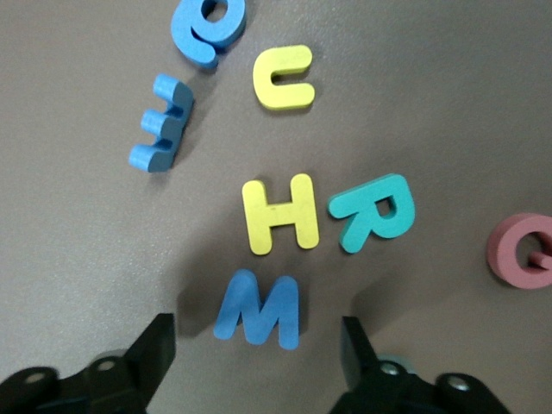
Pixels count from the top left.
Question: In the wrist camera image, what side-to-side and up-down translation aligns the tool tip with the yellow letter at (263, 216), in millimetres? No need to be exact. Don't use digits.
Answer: Right four millimetres, up sixty-two millimetres.

